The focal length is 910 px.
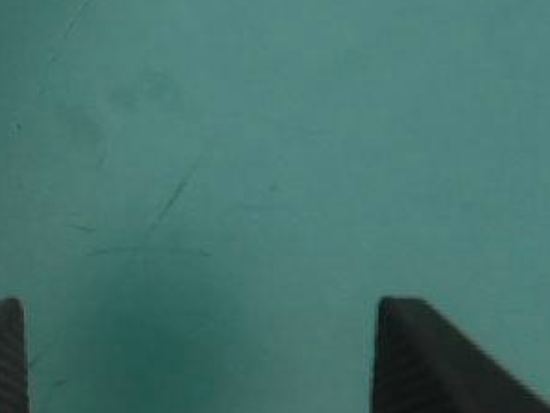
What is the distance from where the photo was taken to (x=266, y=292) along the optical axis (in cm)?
35.4

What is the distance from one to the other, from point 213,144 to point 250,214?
3.1 centimetres

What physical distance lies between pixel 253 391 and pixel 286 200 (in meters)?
0.07

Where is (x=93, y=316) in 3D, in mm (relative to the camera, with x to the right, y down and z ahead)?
(-69, 41, 344)

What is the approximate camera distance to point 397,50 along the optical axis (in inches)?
14.57

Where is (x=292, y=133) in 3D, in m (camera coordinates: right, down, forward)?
(0.007, -0.029, 0.361)

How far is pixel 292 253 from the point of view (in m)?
0.36

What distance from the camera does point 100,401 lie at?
34.2 centimetres

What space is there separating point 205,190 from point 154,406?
0.08m

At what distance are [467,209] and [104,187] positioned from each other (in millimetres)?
142

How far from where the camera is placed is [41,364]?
1.115 feet

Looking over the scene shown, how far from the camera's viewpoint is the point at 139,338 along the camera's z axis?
1.134 ft

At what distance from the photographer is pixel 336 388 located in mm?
354

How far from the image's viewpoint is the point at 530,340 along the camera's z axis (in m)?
0.37

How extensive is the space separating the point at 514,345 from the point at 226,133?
136 millimetres

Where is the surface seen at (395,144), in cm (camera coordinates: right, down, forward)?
(4.7, -2.5, 36.6)

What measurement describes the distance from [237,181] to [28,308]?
3.66 inches

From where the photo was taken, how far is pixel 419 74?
370mm
